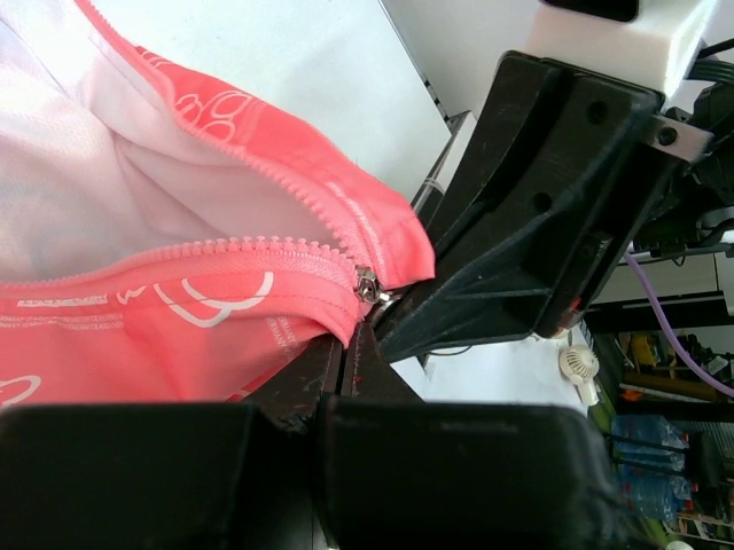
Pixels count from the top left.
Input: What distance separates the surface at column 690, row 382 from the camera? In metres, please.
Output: 3.645 metres
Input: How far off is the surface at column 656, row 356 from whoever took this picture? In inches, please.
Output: 159.4 inches
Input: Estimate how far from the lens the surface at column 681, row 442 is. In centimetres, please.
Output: 326.0 centimetres
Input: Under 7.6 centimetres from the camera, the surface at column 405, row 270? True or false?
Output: False
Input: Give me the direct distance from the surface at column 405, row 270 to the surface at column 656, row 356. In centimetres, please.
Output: 474.1 centimetres
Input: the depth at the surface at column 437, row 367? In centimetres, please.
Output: 52.9 centimetres
